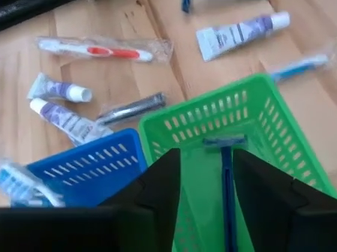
From the wrist camera view, how far is the slotted green plastic basket @ (279, 132) from the fingertips? Reply in plain English.
Answer:
I'd put it at 4.2 in.
Distance and direction, both horizontal and vertical, from the gripper's aim to the slim blue razor @ (226, 177)? Reply in plain English.
Answer:
1.0 in right and 2.6 in down, roughly.
What's the approach-axis offset to the slim blue razor @ (226, 177) from the fingertips? Reply in plain English.
Answer:
Around 3.5 in to go.
